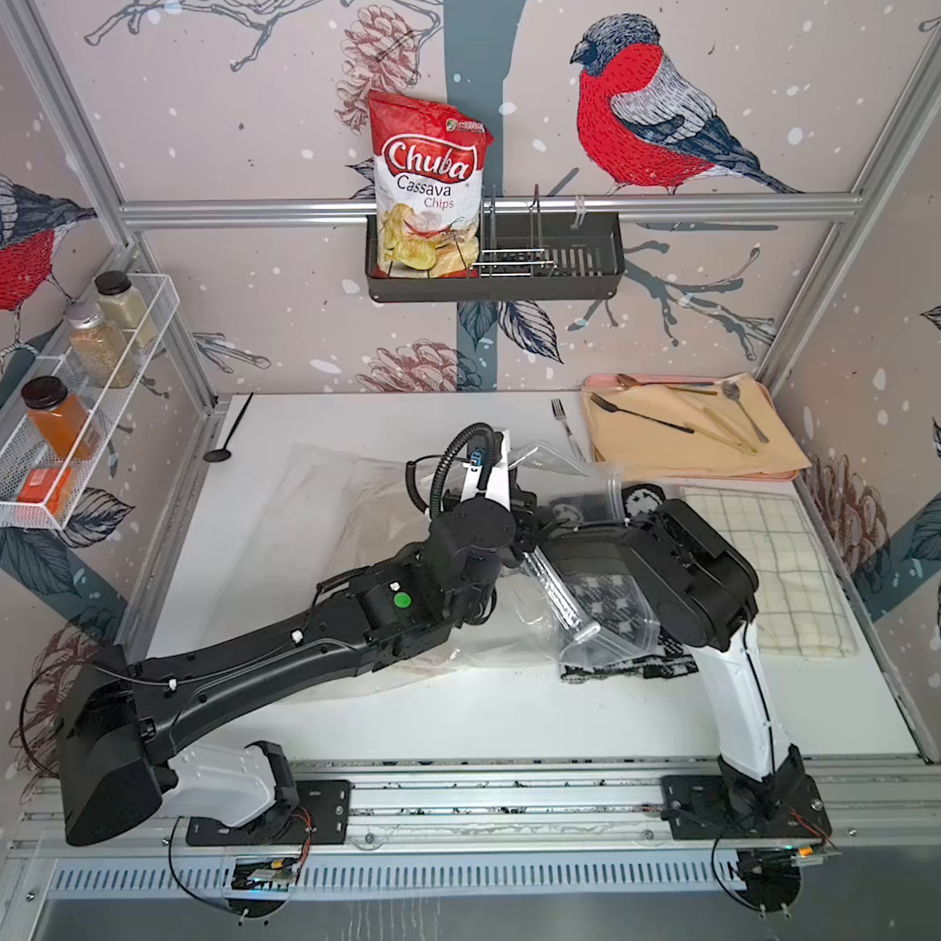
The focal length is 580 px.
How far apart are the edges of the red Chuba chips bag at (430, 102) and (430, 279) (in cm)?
23.8
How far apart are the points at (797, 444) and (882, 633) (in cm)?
36.6
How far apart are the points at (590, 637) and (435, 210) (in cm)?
60.2
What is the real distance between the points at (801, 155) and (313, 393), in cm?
98.1
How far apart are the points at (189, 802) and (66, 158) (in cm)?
88.4
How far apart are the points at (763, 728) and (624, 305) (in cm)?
78.7
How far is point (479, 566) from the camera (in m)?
0.501
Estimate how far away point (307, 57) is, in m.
0.816
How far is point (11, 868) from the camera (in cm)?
72.0
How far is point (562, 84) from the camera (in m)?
0.853
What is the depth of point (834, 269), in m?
1.015
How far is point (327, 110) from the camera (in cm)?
86.7
